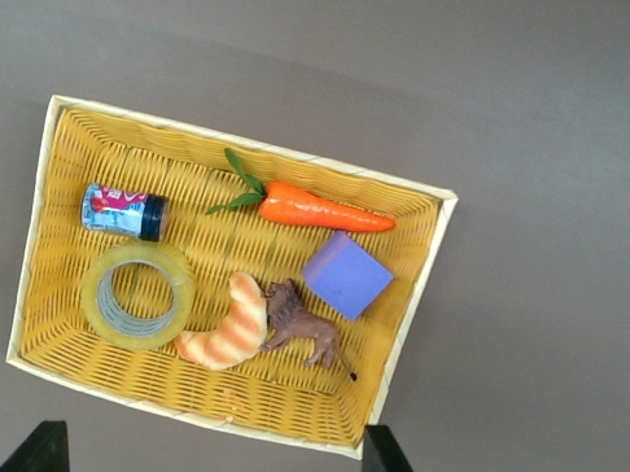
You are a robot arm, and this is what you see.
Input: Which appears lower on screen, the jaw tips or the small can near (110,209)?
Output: The jaw tips.
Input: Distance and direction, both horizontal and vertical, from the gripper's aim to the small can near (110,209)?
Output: Left by 12.6 centimetres, up by 6.4 centimetres.
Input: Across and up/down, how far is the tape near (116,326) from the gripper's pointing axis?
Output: Left by 12.6 centimetres, down by 5.5 centimetres.
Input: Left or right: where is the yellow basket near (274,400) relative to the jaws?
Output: Right.
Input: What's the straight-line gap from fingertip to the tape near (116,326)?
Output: 37.3 centimetres.
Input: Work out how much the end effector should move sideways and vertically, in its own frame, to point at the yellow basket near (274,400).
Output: Right by 3.7 centimetres, down by 14.5 centimetres.
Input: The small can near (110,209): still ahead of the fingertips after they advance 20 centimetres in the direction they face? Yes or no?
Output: Yes.
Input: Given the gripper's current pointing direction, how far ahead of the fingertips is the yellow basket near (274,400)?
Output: 37.2 centimetres.
